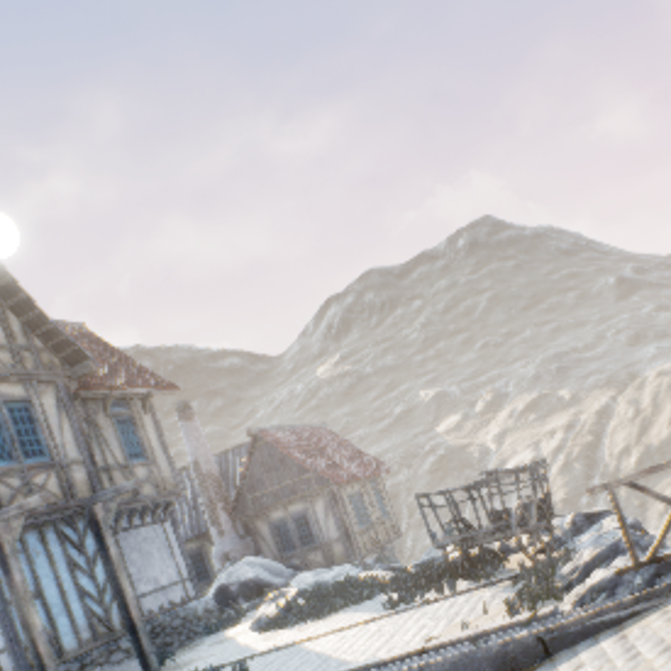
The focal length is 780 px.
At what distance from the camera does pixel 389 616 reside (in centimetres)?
1287

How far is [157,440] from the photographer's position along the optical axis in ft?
73.5

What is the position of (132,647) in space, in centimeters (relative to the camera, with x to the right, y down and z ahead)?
(-448, 695, 1663)

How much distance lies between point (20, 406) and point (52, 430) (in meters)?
0.83

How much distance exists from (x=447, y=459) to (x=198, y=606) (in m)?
50.7

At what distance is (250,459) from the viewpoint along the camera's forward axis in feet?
98.0

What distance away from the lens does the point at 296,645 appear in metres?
13.3

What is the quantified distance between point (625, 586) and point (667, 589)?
0.55 meters

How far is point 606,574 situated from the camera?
26.9 feet

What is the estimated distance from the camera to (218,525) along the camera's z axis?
29.6 meters

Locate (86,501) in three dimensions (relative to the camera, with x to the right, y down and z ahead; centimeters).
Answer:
(-536, 371, 1705)

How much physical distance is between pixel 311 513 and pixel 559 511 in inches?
1156

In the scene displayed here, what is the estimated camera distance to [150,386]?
22.5 m

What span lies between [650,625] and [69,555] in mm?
12914

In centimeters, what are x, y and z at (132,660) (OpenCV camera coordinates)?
(-445, 717, 1647)

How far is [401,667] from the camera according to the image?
8575mm

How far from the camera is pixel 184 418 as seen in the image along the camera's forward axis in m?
30.8

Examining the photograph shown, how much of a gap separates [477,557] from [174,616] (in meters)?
9.53
